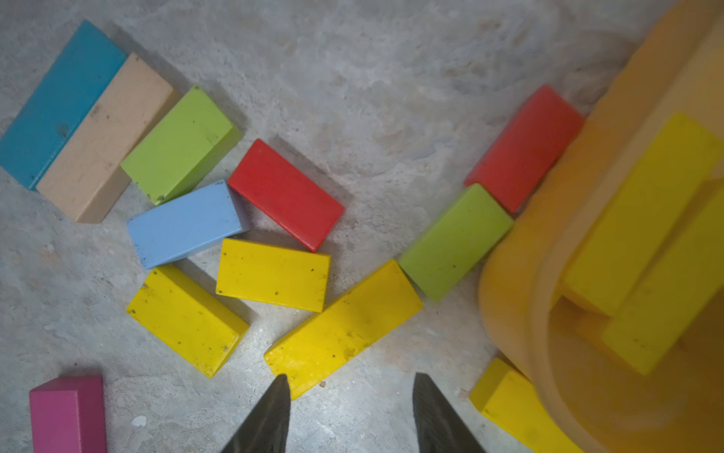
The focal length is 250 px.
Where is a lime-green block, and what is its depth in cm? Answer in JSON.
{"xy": [194, 136], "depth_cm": 14.0}
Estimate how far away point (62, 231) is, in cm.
15.7
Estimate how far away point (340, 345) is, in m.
0.144
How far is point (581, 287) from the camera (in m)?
0.123
